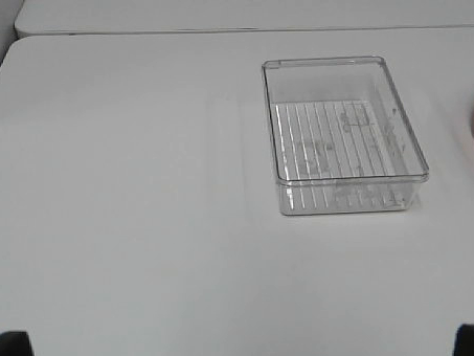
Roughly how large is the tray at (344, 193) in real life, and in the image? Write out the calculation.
Actual size ~ 14.0 cm
Edges: (272, 143), (410, 127)
Apparent size = sqrt((410 - 272)**2 + (143 - 127)**2) = 139 px
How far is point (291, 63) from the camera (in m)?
0.563
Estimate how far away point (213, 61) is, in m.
0.654
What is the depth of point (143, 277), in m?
0.435
